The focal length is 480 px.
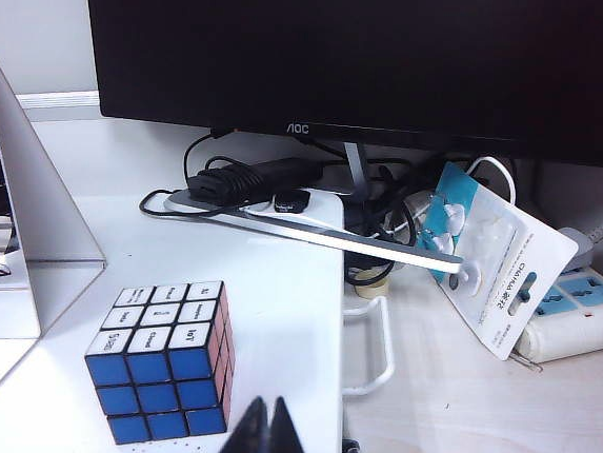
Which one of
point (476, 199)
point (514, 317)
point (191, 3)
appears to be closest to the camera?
point (514, 317)

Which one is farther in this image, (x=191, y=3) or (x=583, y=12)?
(x=191, y=3)

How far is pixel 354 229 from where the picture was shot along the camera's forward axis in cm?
48.4

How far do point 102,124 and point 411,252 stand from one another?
0.45 meters

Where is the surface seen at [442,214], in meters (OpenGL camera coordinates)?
(0.137, 0.012, -0.462)

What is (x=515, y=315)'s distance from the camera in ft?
1.16

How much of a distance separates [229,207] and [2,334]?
0.23 metres

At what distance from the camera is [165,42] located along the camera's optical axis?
1.636ft

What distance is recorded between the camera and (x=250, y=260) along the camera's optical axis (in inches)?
16.12

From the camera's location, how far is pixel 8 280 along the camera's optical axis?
0.32 m

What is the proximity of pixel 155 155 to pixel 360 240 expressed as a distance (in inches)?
13.63

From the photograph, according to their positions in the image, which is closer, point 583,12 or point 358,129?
point 583,12

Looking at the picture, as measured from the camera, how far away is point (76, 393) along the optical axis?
0.928ft

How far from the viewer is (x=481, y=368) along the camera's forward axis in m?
0.36

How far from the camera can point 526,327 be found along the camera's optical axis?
13.72 inches

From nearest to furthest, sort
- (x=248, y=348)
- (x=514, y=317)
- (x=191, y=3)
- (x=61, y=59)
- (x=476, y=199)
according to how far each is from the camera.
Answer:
(x=248, y=348)
(x=514, y=317)
(x=476, y=199)
(x=191, y=3)
(x=61, y=59)

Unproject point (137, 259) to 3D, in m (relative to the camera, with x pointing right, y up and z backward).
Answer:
(-0.144, -0.029, -0.426)

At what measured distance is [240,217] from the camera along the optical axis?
1.540 feet

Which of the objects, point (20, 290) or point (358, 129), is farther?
point (358, 129)

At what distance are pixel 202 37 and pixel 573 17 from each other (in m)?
0.32

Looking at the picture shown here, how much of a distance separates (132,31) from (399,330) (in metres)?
0.41

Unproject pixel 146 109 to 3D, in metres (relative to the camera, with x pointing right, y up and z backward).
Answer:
(-0.176, 0.133, -0.548)

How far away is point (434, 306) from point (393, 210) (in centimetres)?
12.6
